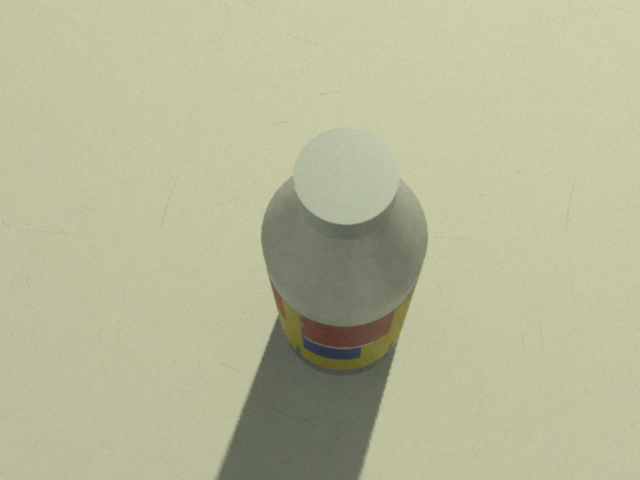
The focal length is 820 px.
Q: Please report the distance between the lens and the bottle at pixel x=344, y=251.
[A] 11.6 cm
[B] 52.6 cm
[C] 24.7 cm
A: [C] 24.7 cm
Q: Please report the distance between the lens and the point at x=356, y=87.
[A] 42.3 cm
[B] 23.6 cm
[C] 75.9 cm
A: [A] 42.3 cm
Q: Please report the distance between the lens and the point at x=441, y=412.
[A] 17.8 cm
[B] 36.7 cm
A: [B] 36.7 cm
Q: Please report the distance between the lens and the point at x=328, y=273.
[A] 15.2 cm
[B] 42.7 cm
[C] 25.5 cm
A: [C] 25.5 cm
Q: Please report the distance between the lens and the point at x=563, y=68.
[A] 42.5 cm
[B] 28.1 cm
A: [A] 42.5 cm
